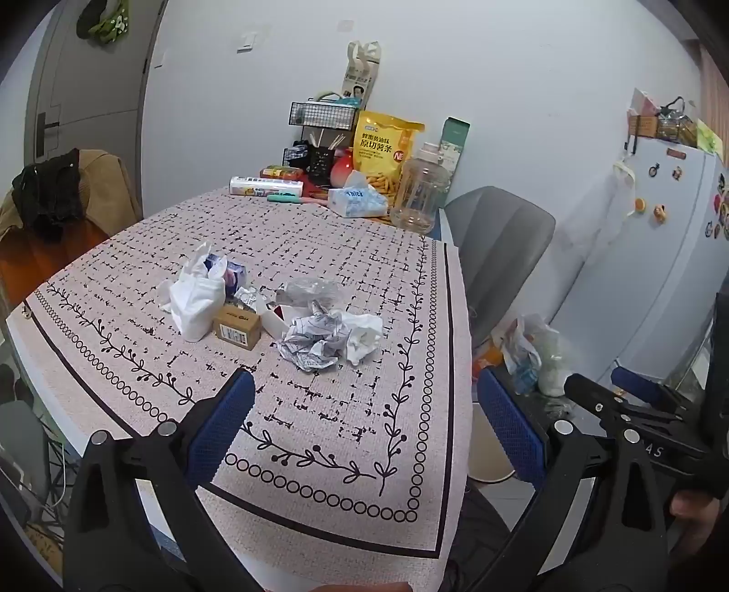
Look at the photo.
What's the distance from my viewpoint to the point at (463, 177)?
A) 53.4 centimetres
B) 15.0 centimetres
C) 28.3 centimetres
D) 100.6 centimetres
D
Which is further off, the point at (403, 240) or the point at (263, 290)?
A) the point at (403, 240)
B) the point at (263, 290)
A
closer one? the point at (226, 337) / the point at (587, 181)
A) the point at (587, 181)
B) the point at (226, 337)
B
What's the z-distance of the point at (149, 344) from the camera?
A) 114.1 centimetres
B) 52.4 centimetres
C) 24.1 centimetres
C
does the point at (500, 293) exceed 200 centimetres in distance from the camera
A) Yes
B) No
B
